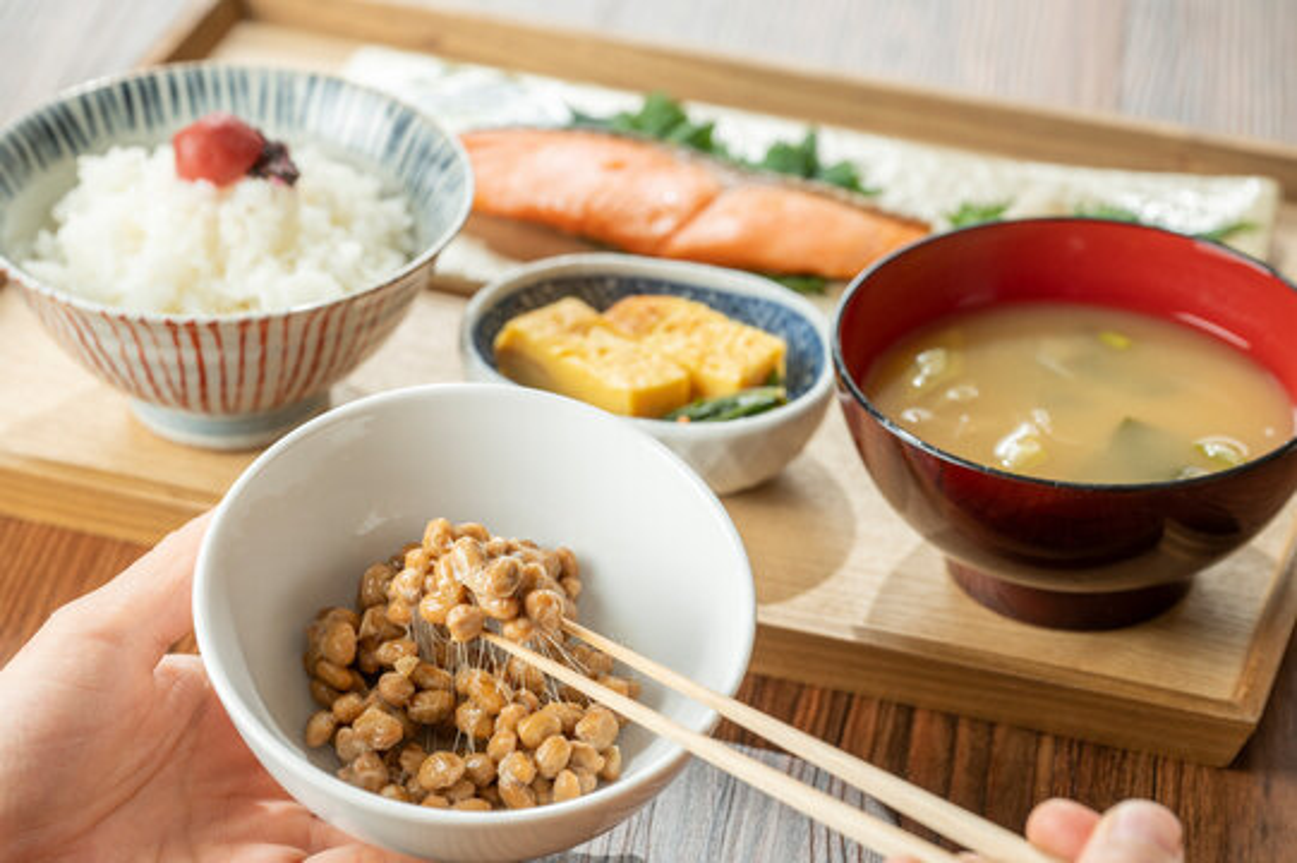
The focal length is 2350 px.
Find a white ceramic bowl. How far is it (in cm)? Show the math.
Location: (701, 284)
Edges: (495, 284), (825, 408)
Apparent size = √((825 − 495)² + (408 − 284)²) = 353 px
Real size ≈ 9.4 cm
Distance = focal length × real size / apparent size = 2350 × 9.4 / 353 = 62.6 cm
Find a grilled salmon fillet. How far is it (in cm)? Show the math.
Location: (674, 202)
Edges: (468, 154), (919, 236)
Apparent size = √((919 − 468)² + (236 − 154)²) = 458 px
Real size ≈ 13.4 cm
Distance = focal length × real size / apparent size = 2350 × 13.4 / 458 = 68.8 cm
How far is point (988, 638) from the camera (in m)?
0.576
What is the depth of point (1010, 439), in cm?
56.2
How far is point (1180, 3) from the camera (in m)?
0.895
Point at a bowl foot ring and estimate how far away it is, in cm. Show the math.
Location: (1068, 602)
Edges: (950, 576), (1175, 602)
Apparent size = √((1175 − 950)² + (602 − 576)²) = 226 px
Real size ≈ 5.6 cm
Distance = focal length × real size / apparent size = 2350 × 5.6 / 226 = 58.2 cm
